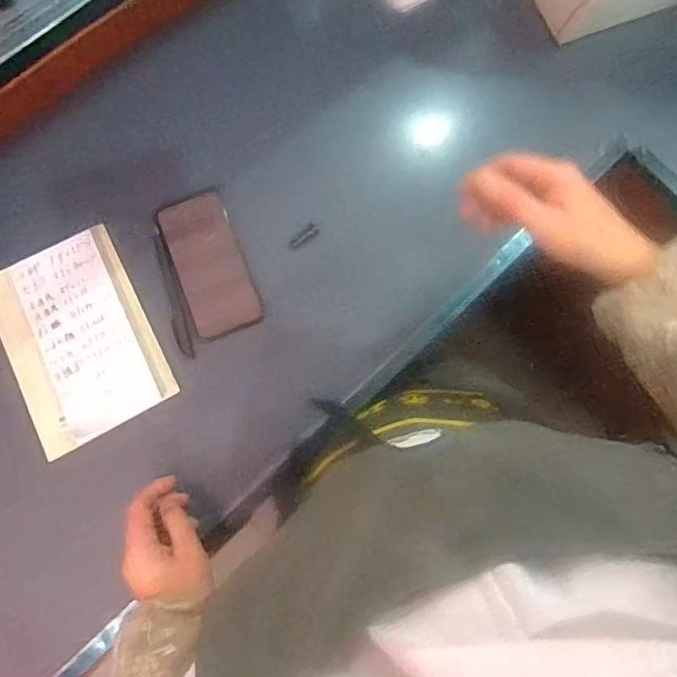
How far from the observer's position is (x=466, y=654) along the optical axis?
191 mm

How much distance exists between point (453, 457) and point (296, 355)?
31.7 centimetres

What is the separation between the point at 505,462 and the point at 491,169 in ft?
0.705

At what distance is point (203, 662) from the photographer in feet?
0.863

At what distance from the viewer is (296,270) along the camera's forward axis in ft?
2.009

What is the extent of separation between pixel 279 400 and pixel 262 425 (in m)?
0.030

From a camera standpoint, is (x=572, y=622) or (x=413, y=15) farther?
(x=413, y=15)

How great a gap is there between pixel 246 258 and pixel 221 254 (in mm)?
27

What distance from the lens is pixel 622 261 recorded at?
386mm

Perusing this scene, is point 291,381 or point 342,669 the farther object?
point 291,381

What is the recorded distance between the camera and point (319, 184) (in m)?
0.617

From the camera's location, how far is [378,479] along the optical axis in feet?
0.981

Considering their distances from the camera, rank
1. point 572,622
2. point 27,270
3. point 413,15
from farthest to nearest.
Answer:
point 413,15
point 27,270
point 572,622

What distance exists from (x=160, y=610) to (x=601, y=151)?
0.643 meters

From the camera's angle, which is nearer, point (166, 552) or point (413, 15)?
point (166, 552)

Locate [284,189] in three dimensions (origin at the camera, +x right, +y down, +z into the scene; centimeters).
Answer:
(-6.2, -17.1, 60.6)

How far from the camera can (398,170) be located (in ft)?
2.055

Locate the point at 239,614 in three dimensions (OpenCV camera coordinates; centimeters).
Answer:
(-4.6, 12.1, 27.7)

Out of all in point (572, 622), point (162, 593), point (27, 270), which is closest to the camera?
point (572, 622)

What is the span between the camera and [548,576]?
0.236 metres

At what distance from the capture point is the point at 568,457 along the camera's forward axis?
299mm

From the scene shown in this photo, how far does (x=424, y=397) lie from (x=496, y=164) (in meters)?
0.265

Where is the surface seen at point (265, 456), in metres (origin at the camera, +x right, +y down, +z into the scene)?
(-0.076, 0.112, 0.584)
